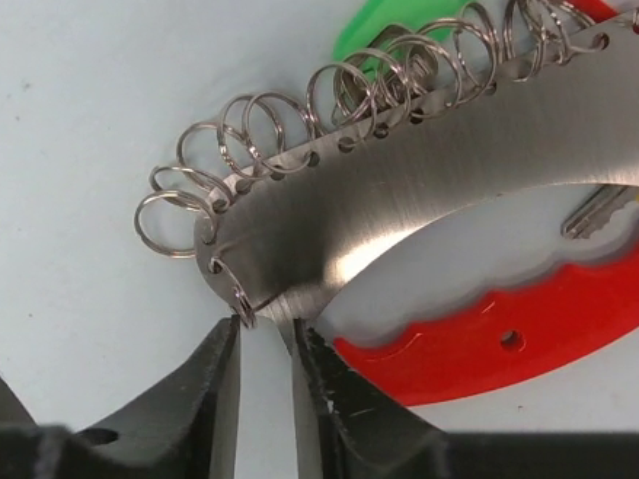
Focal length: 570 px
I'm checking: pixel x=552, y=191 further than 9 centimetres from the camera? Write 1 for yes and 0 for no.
1
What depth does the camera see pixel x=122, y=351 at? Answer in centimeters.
16.8 centimetres.
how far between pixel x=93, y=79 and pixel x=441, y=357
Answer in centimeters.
12.7 centimetres.
